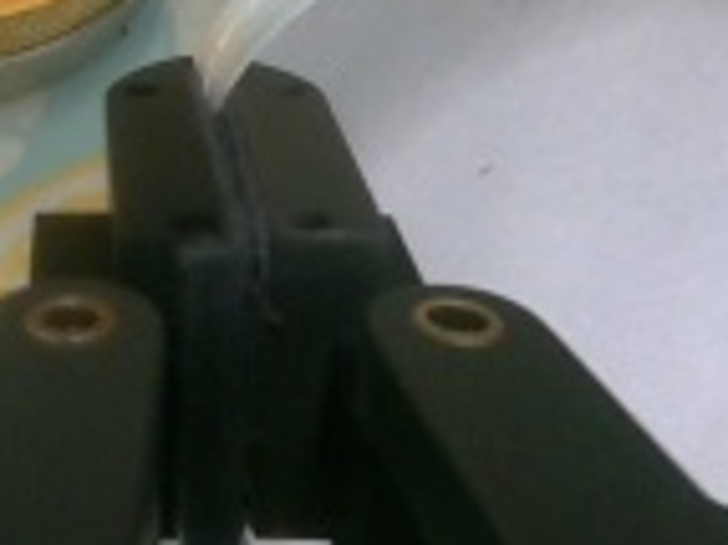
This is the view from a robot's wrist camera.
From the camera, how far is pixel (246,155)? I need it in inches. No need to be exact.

4

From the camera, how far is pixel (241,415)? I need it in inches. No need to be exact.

3

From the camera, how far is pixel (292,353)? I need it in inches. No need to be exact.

3

